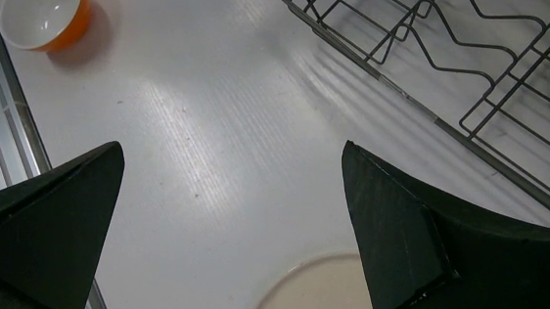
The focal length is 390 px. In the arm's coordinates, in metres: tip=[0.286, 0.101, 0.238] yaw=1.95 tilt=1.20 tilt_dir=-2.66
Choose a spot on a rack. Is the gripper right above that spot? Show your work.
Rack: at (459, 62)
Going straight down, the gripper lands at: (306, 196)
Error right in the picture ≈ 0.149 m
Error up in the picture ≈ 0.117 m
Picture right, in the arm's axes = (cos(yaw), sin(yaw)) = (cos(1.95), sin(1.95)) = (-0.370, 0.929)
Picture up, in the arm's axes = (-sin(yaw), cos(yaw)) = (-0.929, -0.370)
Move = error right × picture right + error up × picture up = 0.149 × (-0.370, 0.929) + 0.117 × (-0.929, -0.370) = (-0.164, 0.095) m
New position = tip + move = (0.286, 0.101) + (-0.164, 0.095) = (0.122, 0.196) m
Distance to move = √((-0.164)² + 0.095²) = 0.190 m
Lined up (within 0.02 m)? 0.190 ≥ 0.02, so no
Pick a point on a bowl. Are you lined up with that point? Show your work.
Bowl: at (46, 8)
Going straight down, the gripper lands at: (306, 196)
Error right in the picture ≈ -0.318 m
Error up in the picture ≈ 0.239 m
Picture right, in the arm's axes = (cos(yaw), sin(yaw)) = (cos(1.95), sin(1.95)) = (-0.370, 0.929)
Picture up, in the arm's axes = (-sin(yaw), cos(yaw)) = (-0.929, -0.370)
Move = error right × picture right + error up × picture up = -0.318 × (-0.370, 0.929) + 0.239 × (-0.929, -0.370) = (-0.104, -0.384) m
New position = tip + move = (0.286, 0.101) + (-0.104, -0.384) = (0.182, -0.283) m
Distance to move = √((-0.104)² + (-0.384)²) = 0.398 m
Lined up (within 0.02 m)? 0.398 ≥ 0.02, so no
